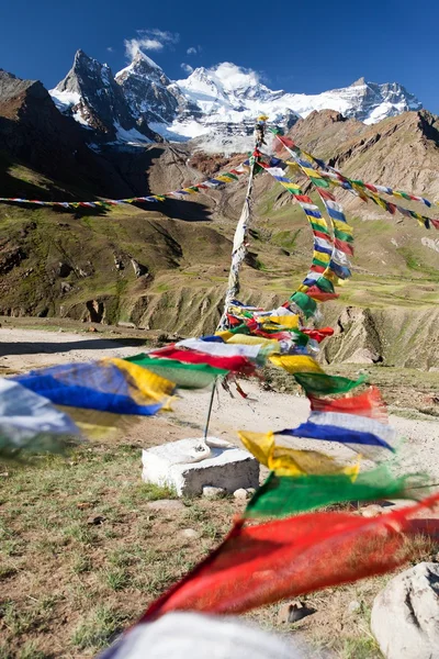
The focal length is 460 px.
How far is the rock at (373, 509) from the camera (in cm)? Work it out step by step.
Edges: (360, 513), (382, 506)
Physical span ≈ 31.2 cm
Apparent span = √((382 - 360)² + (513 - 506)²) = 23 px
Depth = focal length · physical span / apparent span = 460 · 31.2 / 23 = 624.0 cm
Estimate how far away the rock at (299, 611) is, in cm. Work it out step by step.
Edges: (278, 622), (314, 608)
Physical span ≈ 34.2 cm
Apparent span = √((314 - 278)² + (622 - 608)²) = 39 px
Depth = focal length · physical span / apparent span = 460 · 34.2 / 39 = 403.4 cm
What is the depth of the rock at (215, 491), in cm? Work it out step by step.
Edges: (202, 491), (225, 494)
Physical span ≈ 36.9 cm
Apparent span = √((225 - 202)² + (494 - 491)²) = 23 px
Depth = focal length · physical span / apparent span = 460 · 36.9 / 23 = 738.0 cm
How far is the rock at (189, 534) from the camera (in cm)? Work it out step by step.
Edges: (180, 533), (199, 534)
Physical span ≈ 24.6 cm
Apparent span = √((199 - 180)² + (534 - 533)²) = 19 px
Depth = focal length · physical span / apparent span = 460 · 24.6 / 19 = 595.6 cm
